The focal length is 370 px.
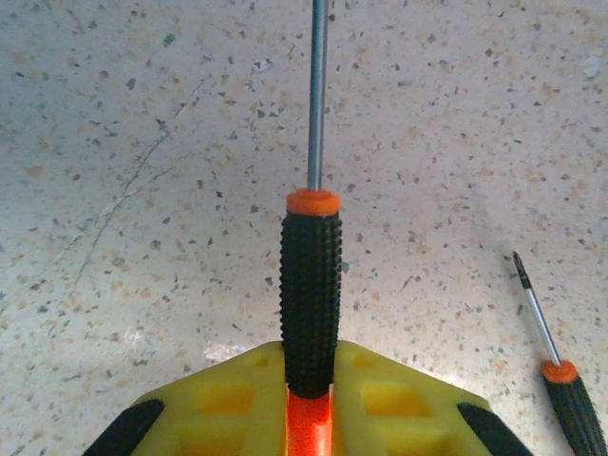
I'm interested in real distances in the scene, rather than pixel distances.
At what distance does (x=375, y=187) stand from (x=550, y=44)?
81 mm

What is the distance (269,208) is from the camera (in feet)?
0.424

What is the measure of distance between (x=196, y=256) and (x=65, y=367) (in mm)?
61

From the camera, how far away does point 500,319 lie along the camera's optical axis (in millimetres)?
144

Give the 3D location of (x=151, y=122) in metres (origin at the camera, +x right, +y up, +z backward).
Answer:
(-0.051, 0.035, -0.122)

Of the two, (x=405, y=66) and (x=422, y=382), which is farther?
(x=405, y=66)

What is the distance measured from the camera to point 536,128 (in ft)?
0.443

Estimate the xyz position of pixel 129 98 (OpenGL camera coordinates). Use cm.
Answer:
(-5.7, 4.2, -12.0)

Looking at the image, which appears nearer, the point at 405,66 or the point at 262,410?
the point at 262,410

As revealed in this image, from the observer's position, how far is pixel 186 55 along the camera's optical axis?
0.394 feet

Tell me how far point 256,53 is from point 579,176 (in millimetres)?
128

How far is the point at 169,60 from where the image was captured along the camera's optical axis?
0.120 meters

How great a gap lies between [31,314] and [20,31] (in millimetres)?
92

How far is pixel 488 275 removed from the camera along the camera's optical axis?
0.141 metres

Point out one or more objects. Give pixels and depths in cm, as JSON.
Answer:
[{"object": "orange-black screwdriver", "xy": [311, 285], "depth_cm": 7.4}]

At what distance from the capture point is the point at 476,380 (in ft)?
0.480

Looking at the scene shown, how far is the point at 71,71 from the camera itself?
117 mm
